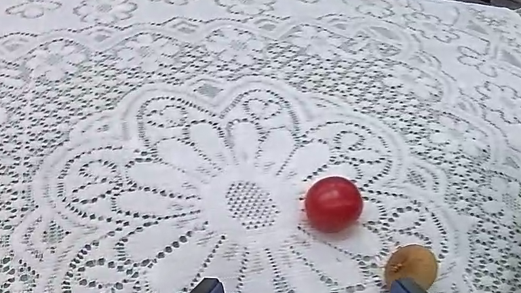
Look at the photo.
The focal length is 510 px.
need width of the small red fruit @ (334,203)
approximately 3.1 centimetres

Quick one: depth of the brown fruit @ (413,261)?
approximately 24.7 centimetres

